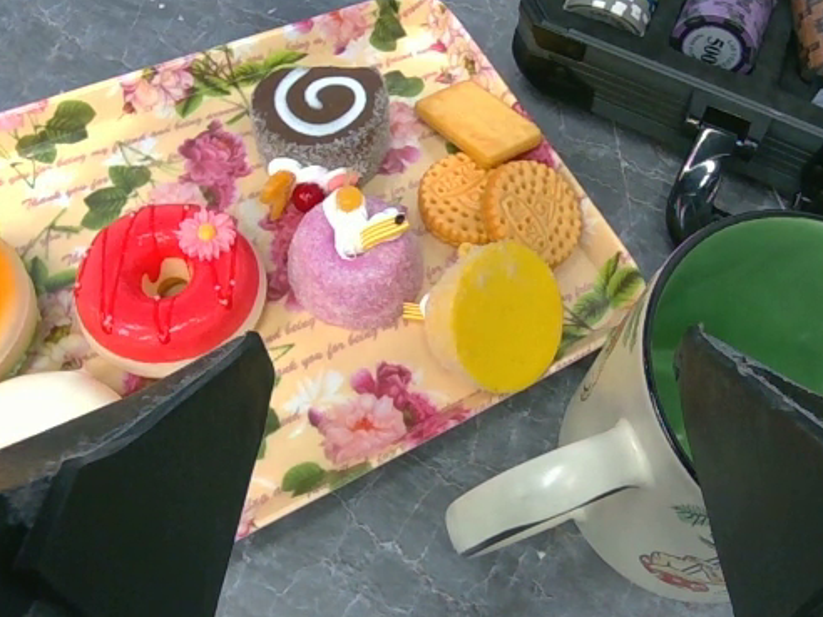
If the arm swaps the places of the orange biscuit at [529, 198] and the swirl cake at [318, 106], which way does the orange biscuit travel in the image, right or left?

left

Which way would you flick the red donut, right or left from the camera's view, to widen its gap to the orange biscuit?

left

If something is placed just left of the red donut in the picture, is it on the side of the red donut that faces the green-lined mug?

no

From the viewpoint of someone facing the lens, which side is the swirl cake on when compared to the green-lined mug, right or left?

right

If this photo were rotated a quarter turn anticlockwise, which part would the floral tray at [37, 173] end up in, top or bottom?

bottom

